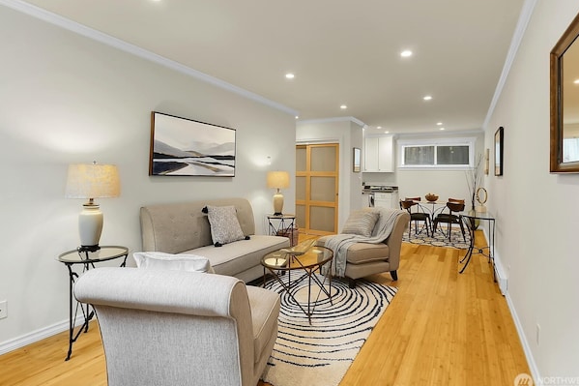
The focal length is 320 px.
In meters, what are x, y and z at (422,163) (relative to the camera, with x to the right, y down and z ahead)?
(3.65, -0.79, 8.61)

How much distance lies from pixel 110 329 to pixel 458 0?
9.73 feet

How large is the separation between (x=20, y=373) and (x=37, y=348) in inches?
13.1

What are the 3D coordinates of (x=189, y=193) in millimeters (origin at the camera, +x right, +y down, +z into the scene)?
(-1186, 11, 3801)

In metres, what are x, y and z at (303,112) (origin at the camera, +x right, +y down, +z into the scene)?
(0.28, -1.53, 6.03)

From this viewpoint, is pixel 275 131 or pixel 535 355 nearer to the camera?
pixel 535 355

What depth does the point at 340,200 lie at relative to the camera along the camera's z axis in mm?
6601

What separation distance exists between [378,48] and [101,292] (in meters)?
2.95

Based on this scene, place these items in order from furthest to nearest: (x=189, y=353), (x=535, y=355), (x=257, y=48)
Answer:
(x=257, y=48) > (x=535, y=355) > (x=189, y=353)

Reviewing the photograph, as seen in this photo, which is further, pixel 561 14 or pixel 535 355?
pixel 535 355

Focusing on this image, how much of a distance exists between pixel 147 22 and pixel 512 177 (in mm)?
3543

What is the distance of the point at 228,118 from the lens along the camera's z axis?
434 centimetres

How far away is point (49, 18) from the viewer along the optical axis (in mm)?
2491

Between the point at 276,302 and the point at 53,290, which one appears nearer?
the point at 276,302

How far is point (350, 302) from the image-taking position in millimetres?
3230

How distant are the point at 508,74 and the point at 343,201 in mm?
3721

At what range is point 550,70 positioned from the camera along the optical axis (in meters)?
1.68

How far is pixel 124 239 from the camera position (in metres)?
3.08

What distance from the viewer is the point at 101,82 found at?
2865mm

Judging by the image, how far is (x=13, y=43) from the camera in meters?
2.32

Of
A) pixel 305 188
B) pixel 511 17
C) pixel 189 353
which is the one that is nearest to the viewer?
pixel 189 353

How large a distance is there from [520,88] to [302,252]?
7.93 ft

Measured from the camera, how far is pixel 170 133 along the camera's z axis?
3.48 m
